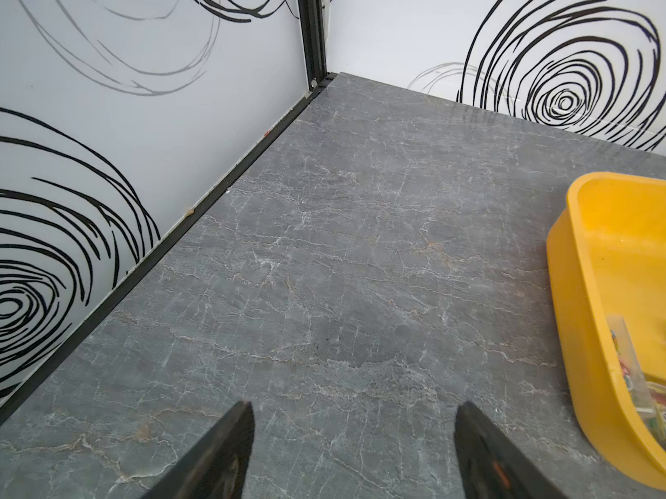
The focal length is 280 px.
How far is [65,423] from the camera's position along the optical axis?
0.784ft

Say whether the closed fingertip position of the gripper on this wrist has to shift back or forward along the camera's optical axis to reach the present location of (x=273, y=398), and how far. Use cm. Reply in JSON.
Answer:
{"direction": "forward", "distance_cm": 14.1}

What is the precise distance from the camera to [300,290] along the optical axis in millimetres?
287

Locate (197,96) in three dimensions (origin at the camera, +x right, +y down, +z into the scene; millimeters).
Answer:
(-172, -184, 377)

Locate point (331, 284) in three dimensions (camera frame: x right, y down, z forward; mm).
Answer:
(0, 34, 288)

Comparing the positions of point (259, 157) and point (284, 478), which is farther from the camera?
point (259, 157)

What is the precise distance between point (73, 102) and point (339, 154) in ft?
0.90

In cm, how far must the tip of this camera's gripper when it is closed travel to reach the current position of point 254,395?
17.3

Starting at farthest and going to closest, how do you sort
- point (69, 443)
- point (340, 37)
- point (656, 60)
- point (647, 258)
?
point (340, 37)
point (656, 60)
point (647, 258)
point (69, 443)

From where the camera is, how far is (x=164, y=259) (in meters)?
0.32

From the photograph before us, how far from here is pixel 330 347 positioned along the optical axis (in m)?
0.25

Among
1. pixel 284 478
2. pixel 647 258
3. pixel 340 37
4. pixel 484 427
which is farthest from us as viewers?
pixel 340 37

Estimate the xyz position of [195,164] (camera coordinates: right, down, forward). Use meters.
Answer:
(-0.188, -0.111, 0.406)

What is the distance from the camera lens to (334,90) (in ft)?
1.60

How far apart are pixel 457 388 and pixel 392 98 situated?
1.396 feet

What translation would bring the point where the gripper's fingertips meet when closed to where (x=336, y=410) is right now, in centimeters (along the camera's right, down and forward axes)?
(-0.4, 7.2, 13.2)

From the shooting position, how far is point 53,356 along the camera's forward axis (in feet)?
1.06

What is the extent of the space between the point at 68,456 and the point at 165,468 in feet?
0.25

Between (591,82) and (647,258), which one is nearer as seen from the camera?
(647,258)

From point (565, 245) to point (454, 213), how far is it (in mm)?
119

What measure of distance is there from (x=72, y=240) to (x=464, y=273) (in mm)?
408

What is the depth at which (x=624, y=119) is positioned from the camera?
0.39 m

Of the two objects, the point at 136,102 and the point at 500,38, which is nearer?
the point at 136,102

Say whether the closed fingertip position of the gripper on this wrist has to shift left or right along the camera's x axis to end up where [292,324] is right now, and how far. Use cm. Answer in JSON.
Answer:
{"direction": "left", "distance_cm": 4.5}

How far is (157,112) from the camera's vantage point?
34.2 cm

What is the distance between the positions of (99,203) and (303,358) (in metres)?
0.27

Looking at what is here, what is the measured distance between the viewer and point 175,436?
0.744 feet
